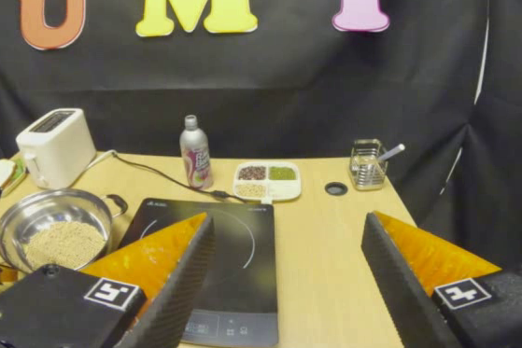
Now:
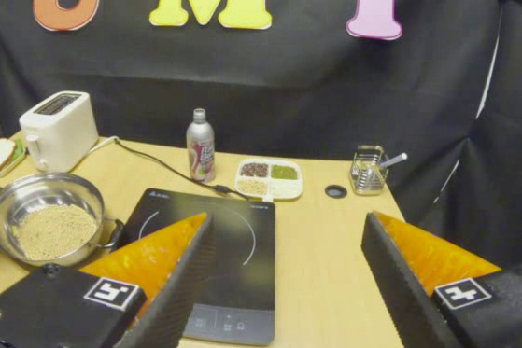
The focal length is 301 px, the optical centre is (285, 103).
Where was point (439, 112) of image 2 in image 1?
[435, 101]
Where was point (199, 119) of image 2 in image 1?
[191, 126]
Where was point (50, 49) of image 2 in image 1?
[42, 69]
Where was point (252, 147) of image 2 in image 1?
[249, 151]
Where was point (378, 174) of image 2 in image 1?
[378, 168]
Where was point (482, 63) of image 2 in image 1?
[474, 48]
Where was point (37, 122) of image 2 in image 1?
[34, 140]
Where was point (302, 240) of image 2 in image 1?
[304, 240]
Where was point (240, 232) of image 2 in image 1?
[240, 235]
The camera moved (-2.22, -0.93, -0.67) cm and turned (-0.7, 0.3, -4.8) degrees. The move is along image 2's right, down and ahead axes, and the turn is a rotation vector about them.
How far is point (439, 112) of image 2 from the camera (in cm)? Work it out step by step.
Same point in image 1: (435, 101)
Lens distortion: too large to triangulate
Depth by eye ≈ 86.2 cm
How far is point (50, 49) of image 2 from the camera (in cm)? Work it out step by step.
Same point in image 1: (42, 69)
Lens distortion: too large to triangulate
Depth by eye ≈ 77.5 cm
